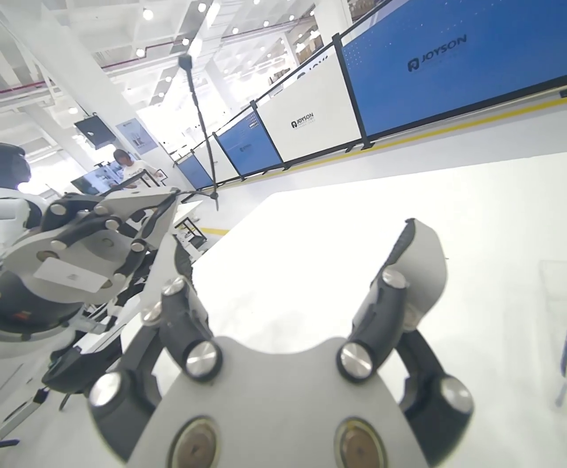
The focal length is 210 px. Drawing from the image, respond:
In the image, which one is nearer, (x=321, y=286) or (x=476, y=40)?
(x=321, y=286)

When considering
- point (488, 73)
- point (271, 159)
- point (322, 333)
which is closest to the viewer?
point (322, 333)

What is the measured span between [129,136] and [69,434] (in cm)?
470.2

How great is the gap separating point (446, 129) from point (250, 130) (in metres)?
2.514

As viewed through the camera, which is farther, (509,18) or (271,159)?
(271,159)

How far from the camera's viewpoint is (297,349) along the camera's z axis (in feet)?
0.791

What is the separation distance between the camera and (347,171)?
2154 millimetres

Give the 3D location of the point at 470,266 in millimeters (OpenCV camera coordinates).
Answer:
(206, 48, 225)

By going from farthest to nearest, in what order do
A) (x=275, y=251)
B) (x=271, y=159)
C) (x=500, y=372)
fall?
(x=271, y=159), (x=275, y=251), (x=500, y=372)

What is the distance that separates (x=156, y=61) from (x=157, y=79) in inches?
16.40

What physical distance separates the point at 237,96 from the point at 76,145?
467.2cm

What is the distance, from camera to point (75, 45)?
11.564ft

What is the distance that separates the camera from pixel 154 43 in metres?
5.251

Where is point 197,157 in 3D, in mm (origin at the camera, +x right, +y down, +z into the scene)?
(-1933, -1435, 4273)

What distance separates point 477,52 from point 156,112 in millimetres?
6665

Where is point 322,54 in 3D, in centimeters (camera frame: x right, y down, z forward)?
(35.2, -172.2, 202.7)

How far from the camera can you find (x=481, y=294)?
200 mm

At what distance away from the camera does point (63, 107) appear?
5.001 metres

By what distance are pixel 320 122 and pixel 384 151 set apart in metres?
0.887

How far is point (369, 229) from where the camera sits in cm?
34.8

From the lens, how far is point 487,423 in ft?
0.450

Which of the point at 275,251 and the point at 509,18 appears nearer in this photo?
the point at 275,251

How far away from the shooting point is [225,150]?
12.379 feet
